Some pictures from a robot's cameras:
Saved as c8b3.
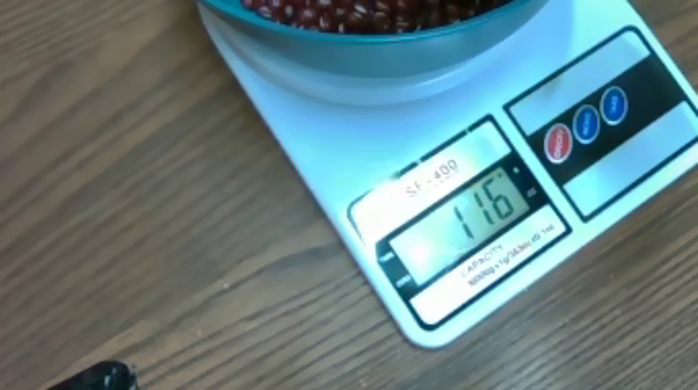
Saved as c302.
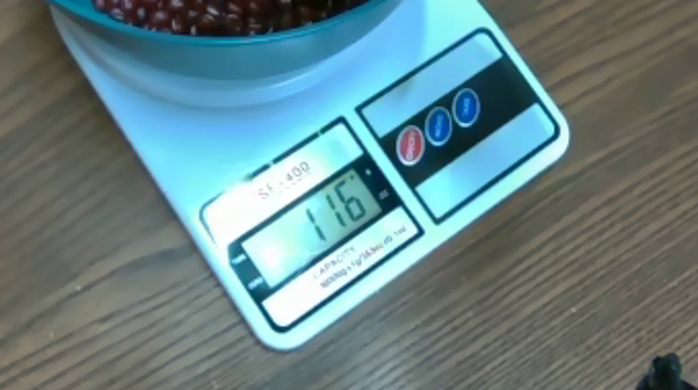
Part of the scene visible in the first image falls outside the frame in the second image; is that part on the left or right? left
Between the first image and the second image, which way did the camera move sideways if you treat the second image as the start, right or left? left
